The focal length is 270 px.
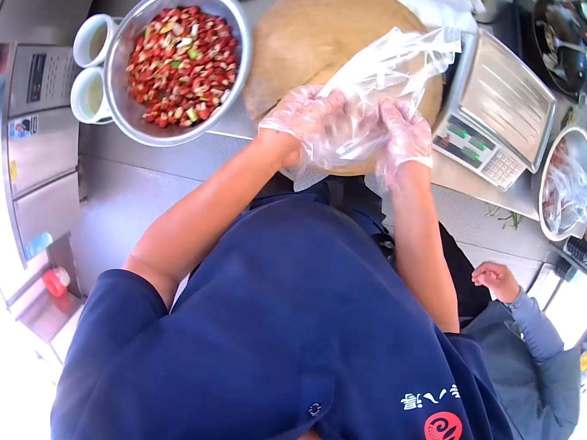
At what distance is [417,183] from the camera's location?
0.30 m

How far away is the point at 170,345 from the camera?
190 mm

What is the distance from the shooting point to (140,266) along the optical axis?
0.30 metres

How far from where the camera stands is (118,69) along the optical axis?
48.0 cm

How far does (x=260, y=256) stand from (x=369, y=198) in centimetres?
38.4

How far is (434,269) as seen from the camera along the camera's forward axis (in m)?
0.32

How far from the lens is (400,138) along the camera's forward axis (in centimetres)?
29.7

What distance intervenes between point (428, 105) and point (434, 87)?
4.4cm

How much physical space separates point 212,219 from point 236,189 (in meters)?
0.05

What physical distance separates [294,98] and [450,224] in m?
1.49

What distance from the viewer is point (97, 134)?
4.415 feet

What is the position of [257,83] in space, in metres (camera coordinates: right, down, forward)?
(-0.073, -0.266, 0.466)

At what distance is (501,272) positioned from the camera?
47.4 centimetres

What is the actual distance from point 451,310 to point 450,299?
18mm

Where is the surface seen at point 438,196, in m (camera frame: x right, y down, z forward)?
(0.832, -0.130, 1.354)

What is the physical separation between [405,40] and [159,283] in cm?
41.7

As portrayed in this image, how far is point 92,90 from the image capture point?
0.96 meters

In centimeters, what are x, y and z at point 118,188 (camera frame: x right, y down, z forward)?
(-120.2, -20.2, 152.8)
